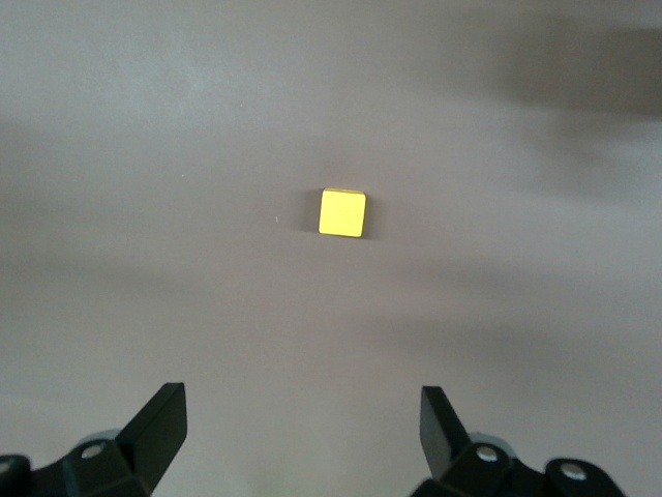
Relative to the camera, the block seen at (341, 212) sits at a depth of 0.460 metres.
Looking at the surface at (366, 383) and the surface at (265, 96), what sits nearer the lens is the surface at (265, 96).
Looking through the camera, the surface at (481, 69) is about 0.464 metres away.
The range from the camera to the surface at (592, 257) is 0.510 metres.
